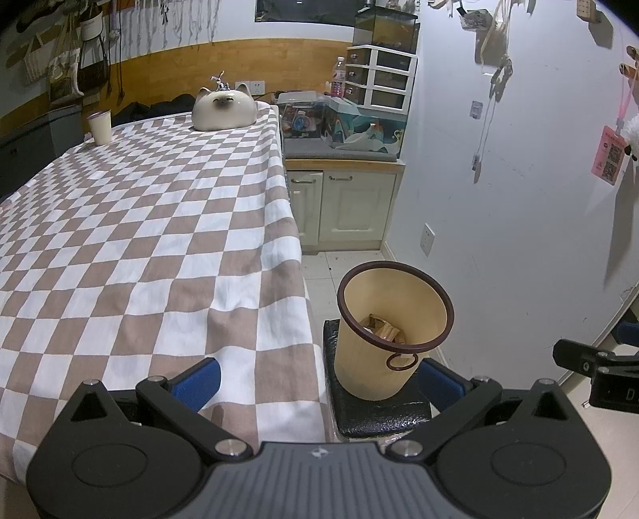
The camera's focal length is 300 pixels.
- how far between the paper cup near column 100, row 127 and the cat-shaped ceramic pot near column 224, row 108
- 41.9 cm.
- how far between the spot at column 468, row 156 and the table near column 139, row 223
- 91.1 cm.
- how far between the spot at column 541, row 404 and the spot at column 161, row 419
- 11.5 cm.
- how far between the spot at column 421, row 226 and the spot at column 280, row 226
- 99.9 cm.
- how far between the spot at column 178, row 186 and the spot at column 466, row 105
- 88.5 cm.
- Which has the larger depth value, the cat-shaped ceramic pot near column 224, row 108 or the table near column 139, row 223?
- The cat-shaped ceramic pot.
